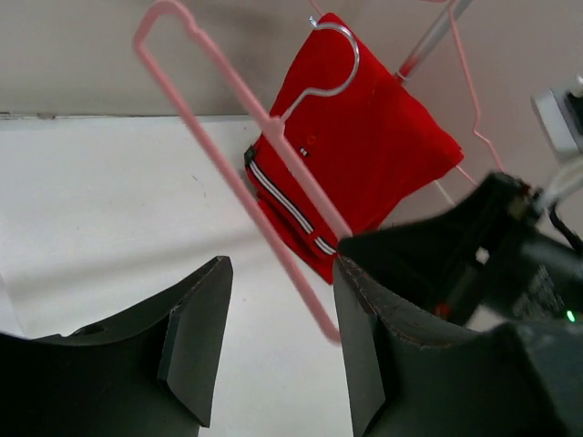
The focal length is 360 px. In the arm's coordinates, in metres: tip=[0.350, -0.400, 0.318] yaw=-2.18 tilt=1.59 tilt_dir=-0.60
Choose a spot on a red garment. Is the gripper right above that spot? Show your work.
Red garment: pixel (369, 141)
Where the gripper would land: (147, 412)
Gap right in the picture ≈ 0.169 m
Gap up in the picture ≈ 0.297 m
Picture right, in the arm's axes = (cos(yaw), sin(yaw)) = (cos(-2.18), sin(-2.18)) = (-0.572, -0.820)
Picture up, in the arm's axes = (-sin(yaw), cos(yaw)) = (0.820, -0.572)
Move = gap right × picture right + gap up × picture up = 0.169 × (-0.572, -0.820) + 0.297 × (0.820, -0.572) = (0.147, -0.308) m
Goal = tip + move = (0.350, -0.400) + (0.147, -0.308) = (0.497, -0.708) m
Distance to move = √(0.147² + (-0.308)²) = 0.341 m
Lined up (within 0.02 m)? 0.341 ≥ 0.02, so no
